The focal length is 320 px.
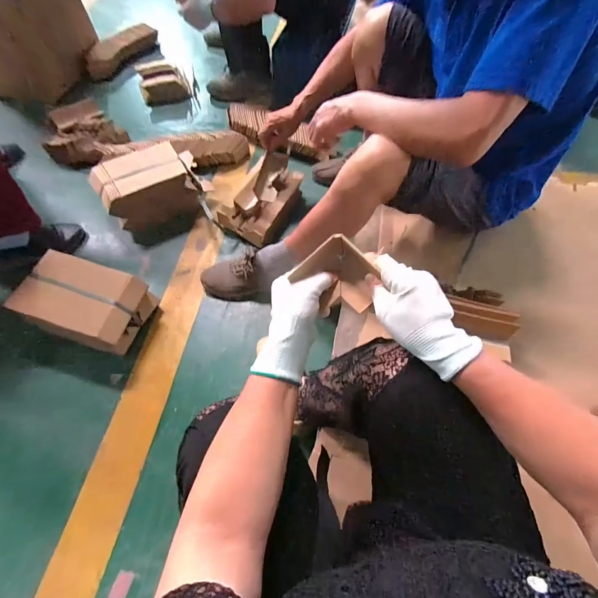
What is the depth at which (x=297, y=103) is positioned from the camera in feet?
2.841

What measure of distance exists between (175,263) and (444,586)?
0.948 meters

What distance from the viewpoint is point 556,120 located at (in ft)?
1.876

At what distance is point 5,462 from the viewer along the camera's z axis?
2.280 feet

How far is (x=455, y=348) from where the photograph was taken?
31.6cm

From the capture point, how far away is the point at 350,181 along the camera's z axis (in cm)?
57.7

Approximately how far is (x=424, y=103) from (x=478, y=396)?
452 millimetres

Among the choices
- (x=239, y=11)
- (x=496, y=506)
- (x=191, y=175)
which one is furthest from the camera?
(x=239, y=11)

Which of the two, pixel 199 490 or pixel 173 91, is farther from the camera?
pixel 173 91

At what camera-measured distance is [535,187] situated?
68.8cm

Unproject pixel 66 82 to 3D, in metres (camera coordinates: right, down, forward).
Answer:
(-0.946, -0.881, 1.312)

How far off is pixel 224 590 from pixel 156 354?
24.97 inches

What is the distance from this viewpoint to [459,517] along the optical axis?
340 millimetres

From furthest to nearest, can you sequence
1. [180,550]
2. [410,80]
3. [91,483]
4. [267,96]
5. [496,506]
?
[267,96]
[410,80]
[91,483]
[496,506]
[180,550]

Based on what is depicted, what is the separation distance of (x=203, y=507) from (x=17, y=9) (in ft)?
5.475

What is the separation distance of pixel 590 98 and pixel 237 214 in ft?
2.621

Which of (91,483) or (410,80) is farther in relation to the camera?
(410,80)

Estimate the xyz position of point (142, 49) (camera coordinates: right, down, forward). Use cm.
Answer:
(-73.6, -117.5, 151.6)

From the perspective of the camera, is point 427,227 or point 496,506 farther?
point 427,227

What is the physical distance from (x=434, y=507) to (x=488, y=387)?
0.157 meters

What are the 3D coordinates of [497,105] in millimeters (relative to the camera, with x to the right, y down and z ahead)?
(274, -267, 445)

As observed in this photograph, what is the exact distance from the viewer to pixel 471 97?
46.7cm

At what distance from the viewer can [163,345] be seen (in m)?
0.801
